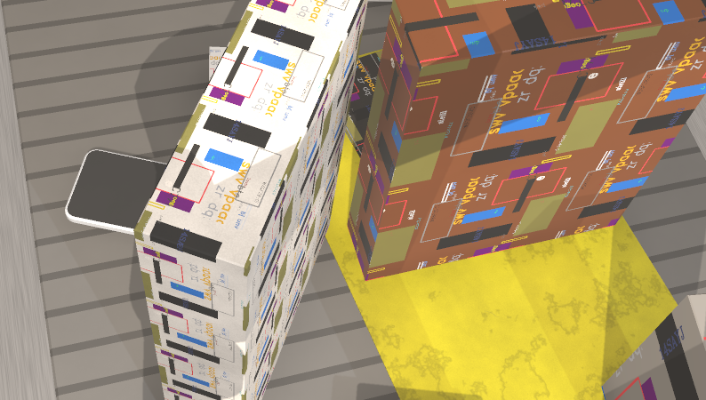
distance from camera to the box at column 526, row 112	63.3 cm
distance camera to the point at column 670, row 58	62.5 cm
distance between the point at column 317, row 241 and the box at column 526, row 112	20.9 cm
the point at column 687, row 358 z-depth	62.8 cm
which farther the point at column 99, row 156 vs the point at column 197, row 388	the point at column 99, row 156
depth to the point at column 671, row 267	83.2 cm
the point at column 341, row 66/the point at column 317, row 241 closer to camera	the point at column 341, row 66
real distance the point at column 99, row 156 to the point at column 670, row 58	45.6 cm
